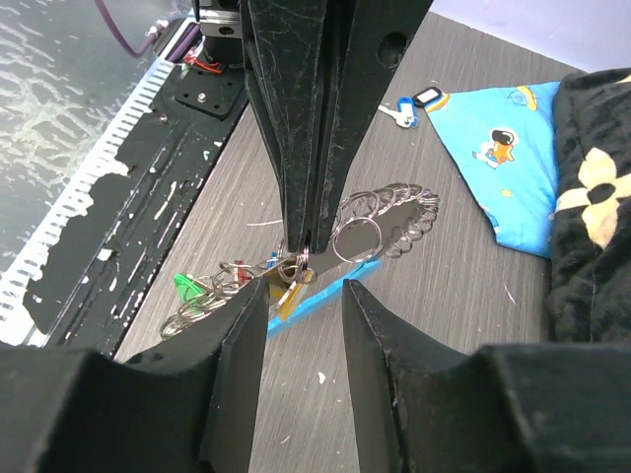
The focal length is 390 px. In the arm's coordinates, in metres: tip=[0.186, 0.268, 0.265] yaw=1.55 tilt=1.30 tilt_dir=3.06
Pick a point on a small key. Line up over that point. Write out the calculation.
Small key: pixel (404, 120)
Going straight down, the gripper lands at: (295, 301)
Error right in the picture ≈ 0.182 m
Error up in the picture ≈ 0.313 m
Picture right, in the arm's axes = (cos(yaw), sin(yaw)) = (cos(1.55), sin(1.55)) = (0.021, 1.000)
Picture up, in the arm's axes = (-sin(yaw), cos(yaw)) = (-1.000, 0.021)
Move = error right × picture right + error up × picture up = 0.182 × (0.021, 1.000) + 0.313 × (-1.000, 0.021) = (-0.309, 0.189) m
Goal = tip + move = (0.186, 0.268) + (-0.309, 0.189) = (-0.123, 0.457) m
Distance to move = √((-0.309)² + 0.189²) = 0.362 m
Lined up before the move (within 0.02 m)? 0.362 ≥ 0.02, so no
